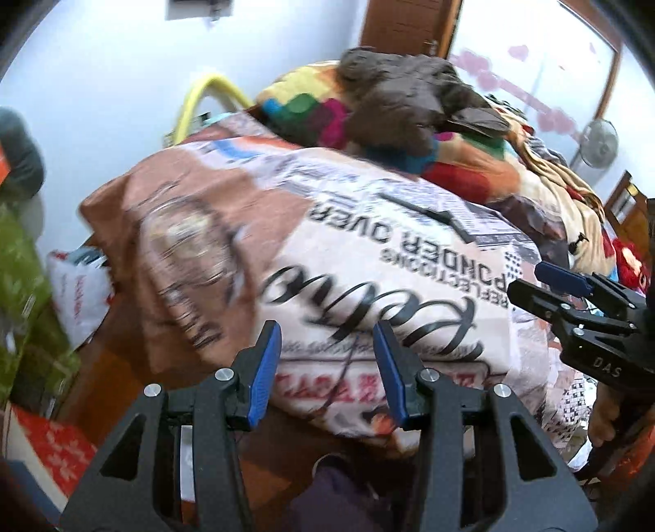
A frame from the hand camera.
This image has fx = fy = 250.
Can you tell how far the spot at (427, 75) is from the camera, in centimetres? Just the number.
44.4
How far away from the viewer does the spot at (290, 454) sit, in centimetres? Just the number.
51.1
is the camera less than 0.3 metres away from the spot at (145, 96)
No
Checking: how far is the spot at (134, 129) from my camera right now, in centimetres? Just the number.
71.2
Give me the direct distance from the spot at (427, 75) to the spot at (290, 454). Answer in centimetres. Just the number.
100.8
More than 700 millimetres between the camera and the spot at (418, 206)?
No
